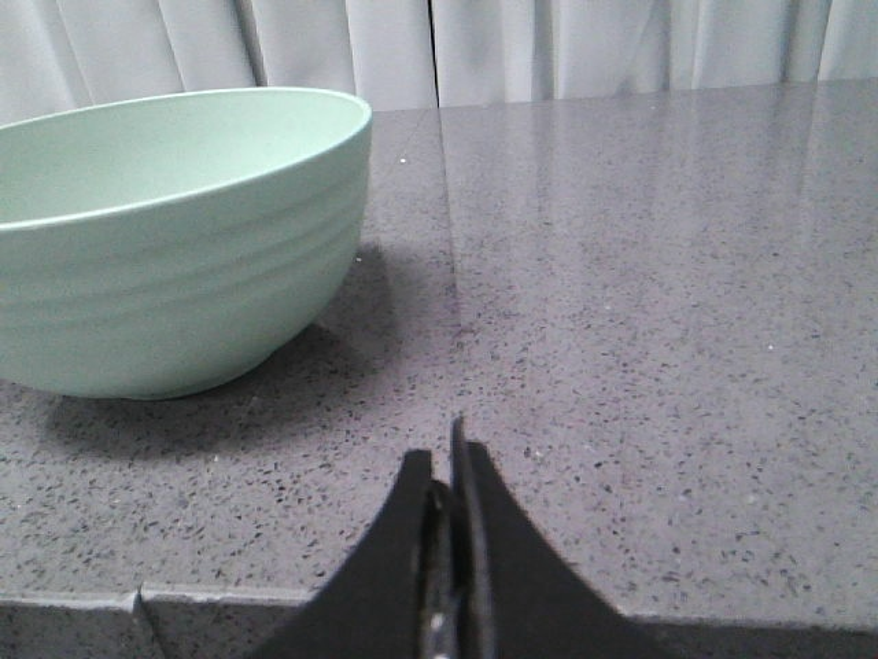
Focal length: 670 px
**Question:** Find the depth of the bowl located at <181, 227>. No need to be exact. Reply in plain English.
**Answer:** 202 mm or so.

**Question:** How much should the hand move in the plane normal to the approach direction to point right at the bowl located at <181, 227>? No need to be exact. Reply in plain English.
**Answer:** Move the gripper 79 mm left and 24 mm up.

